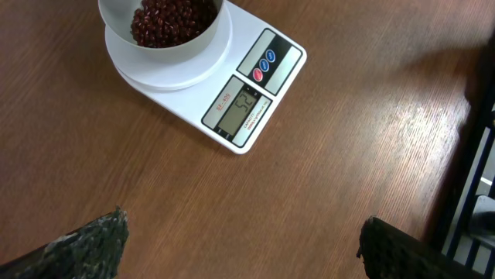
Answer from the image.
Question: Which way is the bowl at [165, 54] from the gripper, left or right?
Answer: left

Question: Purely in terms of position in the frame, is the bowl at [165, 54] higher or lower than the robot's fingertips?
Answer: higher

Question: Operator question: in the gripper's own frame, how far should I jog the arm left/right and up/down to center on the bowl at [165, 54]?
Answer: 8.0cm to the left, then 3.9cm up

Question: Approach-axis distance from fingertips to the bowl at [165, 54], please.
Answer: 18.5cm

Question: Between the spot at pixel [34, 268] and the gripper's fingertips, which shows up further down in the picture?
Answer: the spot at pixel [34, 268]

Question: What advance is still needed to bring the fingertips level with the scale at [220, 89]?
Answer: 21.1cm

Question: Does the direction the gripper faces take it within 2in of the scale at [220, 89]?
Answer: yep

